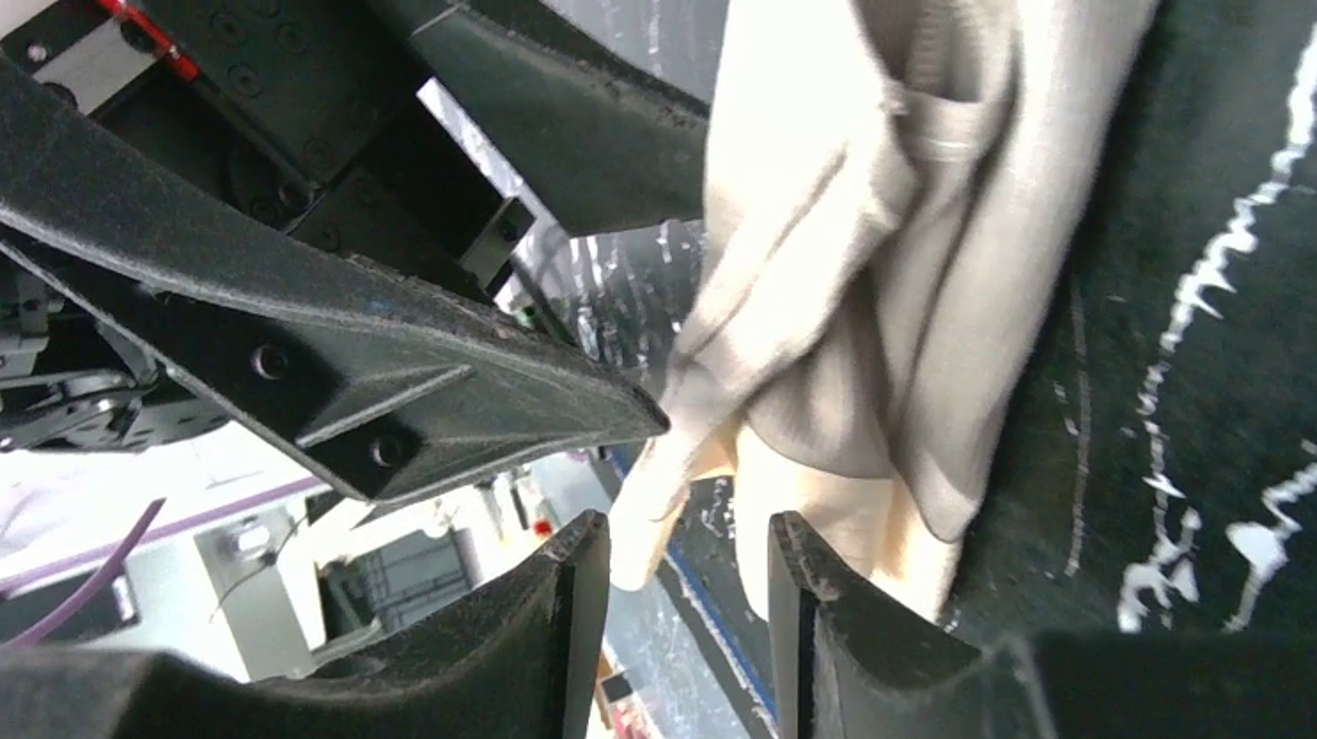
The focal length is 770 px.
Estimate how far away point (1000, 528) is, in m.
0.16
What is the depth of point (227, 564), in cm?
98.2
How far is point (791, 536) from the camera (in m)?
0.12
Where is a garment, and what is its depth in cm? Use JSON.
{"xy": [908, 137], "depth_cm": 11.3}
